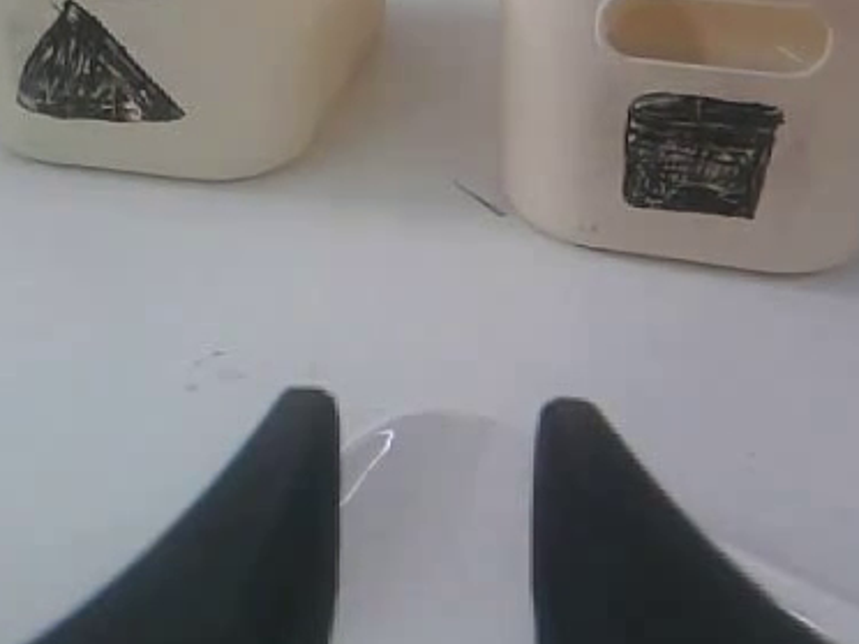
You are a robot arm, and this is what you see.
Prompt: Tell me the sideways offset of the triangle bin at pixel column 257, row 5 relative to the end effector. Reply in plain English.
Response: Roughly 70 millimetres to the left.

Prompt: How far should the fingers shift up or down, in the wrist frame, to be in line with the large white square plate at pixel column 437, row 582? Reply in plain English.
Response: Moving 158 millimetres down aligns it.

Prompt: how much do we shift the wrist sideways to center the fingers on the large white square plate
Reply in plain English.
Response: Probably 2 millimetres to the right.

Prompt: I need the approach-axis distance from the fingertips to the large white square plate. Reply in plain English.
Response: Estimated 167 millimetres.

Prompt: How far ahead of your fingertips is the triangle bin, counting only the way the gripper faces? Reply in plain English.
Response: Around 365 millimetres forward.

